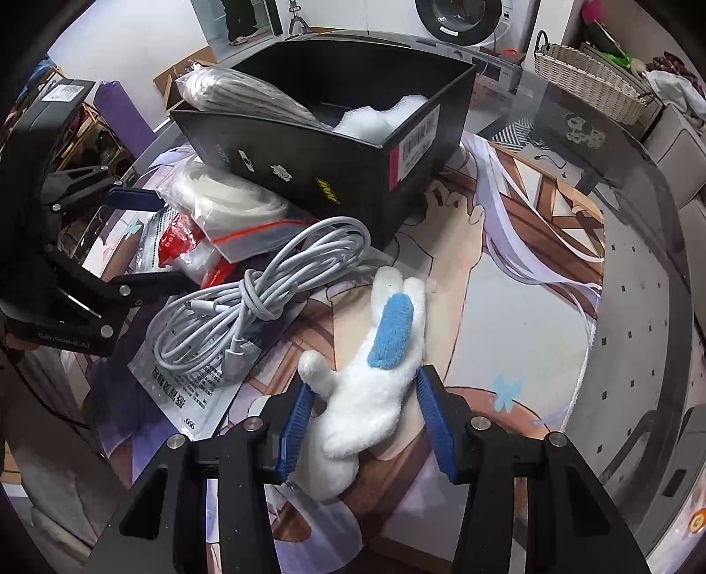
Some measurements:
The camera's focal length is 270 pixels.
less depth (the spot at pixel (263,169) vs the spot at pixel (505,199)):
spot at pixel (263,169)
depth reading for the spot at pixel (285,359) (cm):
13.4
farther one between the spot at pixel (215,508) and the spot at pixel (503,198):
spot at pixel (503,198)
